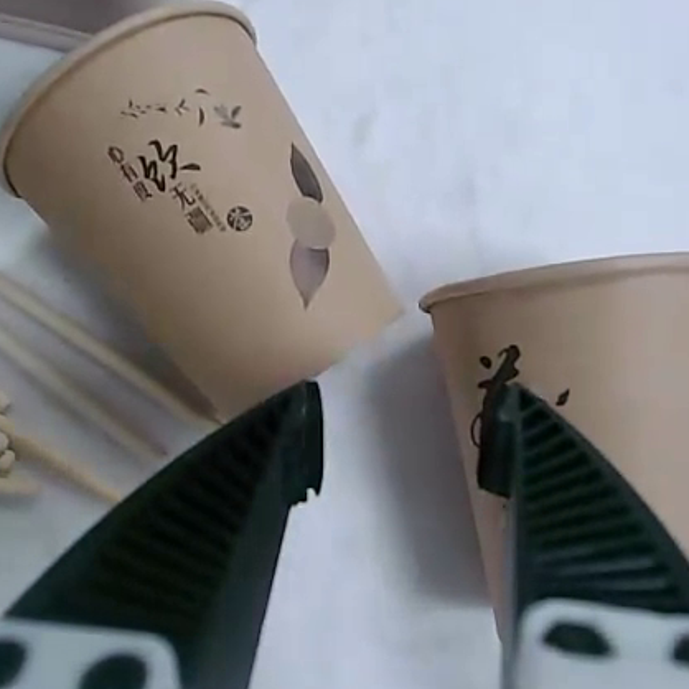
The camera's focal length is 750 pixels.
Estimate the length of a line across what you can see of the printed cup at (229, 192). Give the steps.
Actual size: about 5.6 cm
Opposite edges: (91, 267), (311, 148)
Size in the image = sqrt((311 - 91)^2 + (267 - 148)^2) = 250 px
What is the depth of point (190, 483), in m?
0.11
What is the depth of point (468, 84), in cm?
25.1
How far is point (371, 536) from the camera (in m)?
0.21
